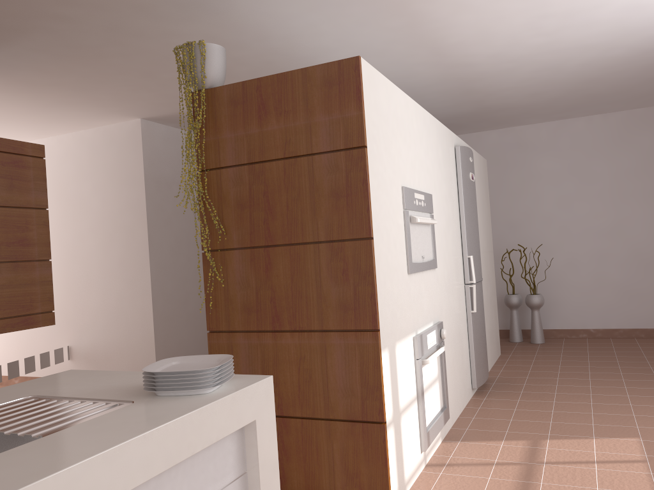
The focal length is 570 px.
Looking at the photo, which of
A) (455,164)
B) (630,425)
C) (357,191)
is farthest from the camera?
(455,164)

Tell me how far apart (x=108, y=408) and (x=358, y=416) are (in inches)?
51.4

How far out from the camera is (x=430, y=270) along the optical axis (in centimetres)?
335

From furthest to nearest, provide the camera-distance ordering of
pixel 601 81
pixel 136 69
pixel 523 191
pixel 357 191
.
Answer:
pixel 523 191 > pixel 601 81 > pixel 136 69 > pixel 357 191

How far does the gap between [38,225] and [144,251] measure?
1.51 metres

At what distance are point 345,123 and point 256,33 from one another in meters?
1.27

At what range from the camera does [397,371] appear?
2651 millimetres

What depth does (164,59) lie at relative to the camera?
3.72 metres

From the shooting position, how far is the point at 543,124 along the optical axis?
6.56 m

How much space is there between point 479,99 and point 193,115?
11.0 ft

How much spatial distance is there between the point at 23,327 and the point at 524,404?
3.36 m

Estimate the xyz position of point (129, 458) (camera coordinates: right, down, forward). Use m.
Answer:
(-0.40, 0.43, 1.14)

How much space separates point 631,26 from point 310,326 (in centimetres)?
296

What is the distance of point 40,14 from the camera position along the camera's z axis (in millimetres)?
2965

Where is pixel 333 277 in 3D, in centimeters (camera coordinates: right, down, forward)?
(3, 15, 253)

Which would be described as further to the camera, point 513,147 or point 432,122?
point 513,147

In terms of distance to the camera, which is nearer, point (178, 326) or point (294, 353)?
point (294, 353)

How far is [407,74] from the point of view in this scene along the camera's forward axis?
440 centimetres

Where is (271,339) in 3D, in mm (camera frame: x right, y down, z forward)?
(-263, 446, 2665)

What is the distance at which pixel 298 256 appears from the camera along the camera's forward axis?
2600mm

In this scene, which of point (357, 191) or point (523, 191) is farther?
point (523, 191)

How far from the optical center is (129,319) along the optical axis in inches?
207

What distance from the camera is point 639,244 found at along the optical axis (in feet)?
20.3
